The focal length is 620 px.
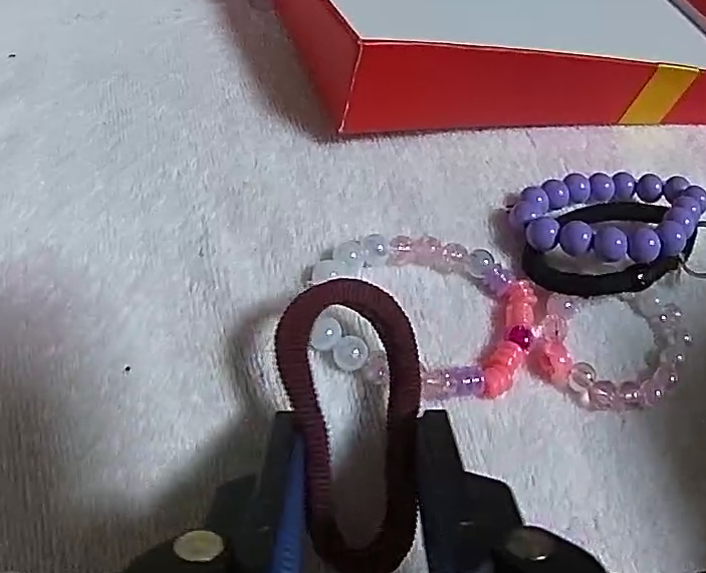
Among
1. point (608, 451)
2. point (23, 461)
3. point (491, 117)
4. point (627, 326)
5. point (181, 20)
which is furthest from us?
point (181, 20)

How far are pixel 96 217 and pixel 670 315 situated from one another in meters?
0.162

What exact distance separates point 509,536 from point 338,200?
0.110 meters

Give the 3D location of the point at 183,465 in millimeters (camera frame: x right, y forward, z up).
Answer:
(-35, 120, -37)

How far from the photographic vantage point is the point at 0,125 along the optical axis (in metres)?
0.166

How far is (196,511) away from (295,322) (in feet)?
0.147

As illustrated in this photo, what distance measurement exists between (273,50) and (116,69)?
56 millimetres

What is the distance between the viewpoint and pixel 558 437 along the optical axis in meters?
0.139

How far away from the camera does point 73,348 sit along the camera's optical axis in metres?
0.129

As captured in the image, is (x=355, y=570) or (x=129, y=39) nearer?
(x=355, y=570)

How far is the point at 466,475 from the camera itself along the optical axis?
0.098 metres

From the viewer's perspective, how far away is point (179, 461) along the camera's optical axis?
0.120m

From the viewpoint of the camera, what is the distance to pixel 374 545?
0.116 meters

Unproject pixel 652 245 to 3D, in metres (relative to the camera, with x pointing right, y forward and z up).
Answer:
(0.078, 0.148, 0.010)

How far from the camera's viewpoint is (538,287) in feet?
0.526

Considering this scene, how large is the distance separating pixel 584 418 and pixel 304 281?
0.254ft

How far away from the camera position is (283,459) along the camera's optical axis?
0.103 meters

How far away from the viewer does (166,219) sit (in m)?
0.155

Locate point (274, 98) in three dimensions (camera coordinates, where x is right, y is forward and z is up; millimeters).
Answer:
(-25, 193, 61)

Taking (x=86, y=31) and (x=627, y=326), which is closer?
(x=627, y=326)

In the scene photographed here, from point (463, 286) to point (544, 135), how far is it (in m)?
0.078

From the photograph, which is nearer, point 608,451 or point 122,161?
point 608,451

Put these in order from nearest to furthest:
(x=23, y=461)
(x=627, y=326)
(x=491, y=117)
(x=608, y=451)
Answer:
1. (x=23, y=461)
2. (x=608, y=451)
3. (x=627, y=326)
4. (x=491, y=117)
